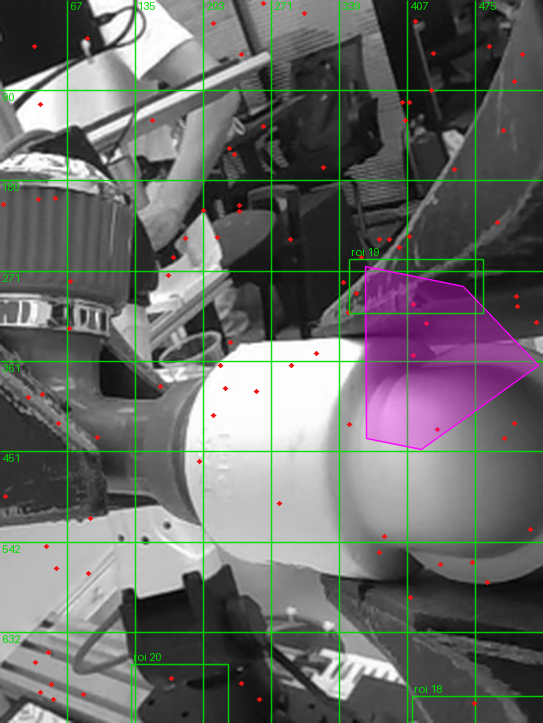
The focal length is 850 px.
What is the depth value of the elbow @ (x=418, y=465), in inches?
4.4
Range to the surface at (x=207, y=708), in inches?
23.6
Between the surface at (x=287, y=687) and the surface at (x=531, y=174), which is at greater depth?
surface at (x=287, y=687)
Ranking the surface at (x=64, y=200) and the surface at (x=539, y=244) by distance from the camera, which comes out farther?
surface at (x=64, y=200)
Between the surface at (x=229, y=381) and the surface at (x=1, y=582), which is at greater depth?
surface at (x=1, y=582)
